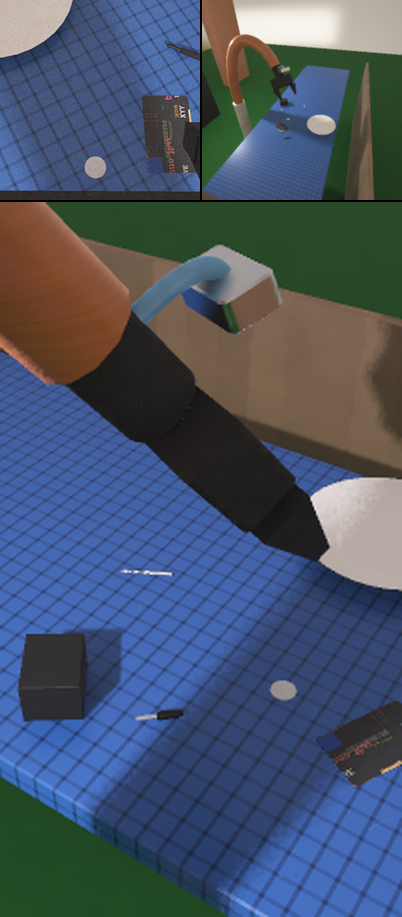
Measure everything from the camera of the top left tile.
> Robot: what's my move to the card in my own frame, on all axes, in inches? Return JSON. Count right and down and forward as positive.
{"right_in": 4, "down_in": 3, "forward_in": 7}
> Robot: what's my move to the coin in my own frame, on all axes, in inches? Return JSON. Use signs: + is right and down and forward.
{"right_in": 1, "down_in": 4, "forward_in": 6}
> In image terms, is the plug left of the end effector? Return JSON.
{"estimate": false}
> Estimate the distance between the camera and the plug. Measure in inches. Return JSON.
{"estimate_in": 15}
